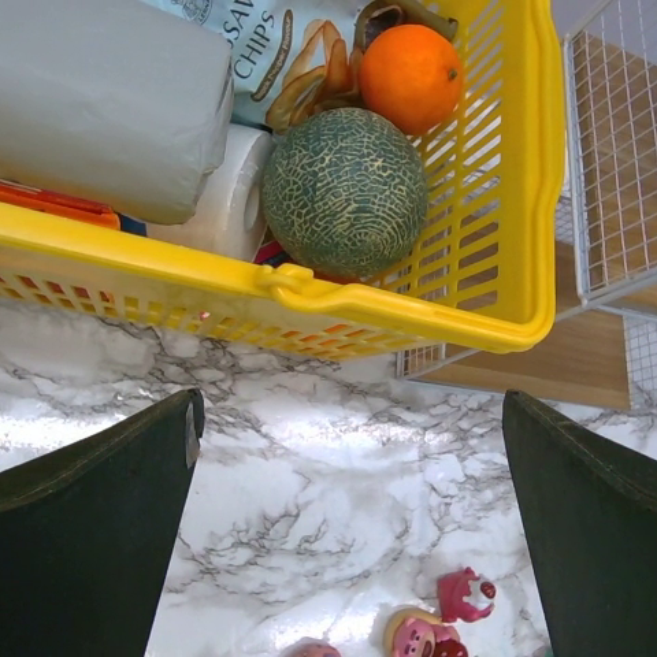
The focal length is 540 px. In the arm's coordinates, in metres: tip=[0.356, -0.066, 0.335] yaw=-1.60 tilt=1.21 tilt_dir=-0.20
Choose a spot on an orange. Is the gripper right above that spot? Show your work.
Orange: pixel (411, 75)
Where the gripper would land: (200, 467)
Error right in the picture ≈ 0.092 m
Error up in the picture ≈ 0.255 m
Picture right, in the arm's axes = (cos(yaw), sin(yaw)) = (cos(-1.60), sin(-1.60)) = (-0.029, -1.000)
Picture up, in the arm's axes = (-sin(yaw), cos(yaw)) = (1.000, -0.029)
Move = error right · picture right + error up · picture up = 0.092 · (-0.029, -1.000) + 0.255 · (1.000, -0.029) = (0.252, -0.099) m
Target = tip + move = (0.356, -0.066) + (0.252, -0.099) = (0.608, -0.165) m
Length of the move = √(0.252² + (-0.099)²) = 0.271 m
Lined up (within 0.02 m)? 0.271 ≥ 0.02, so no
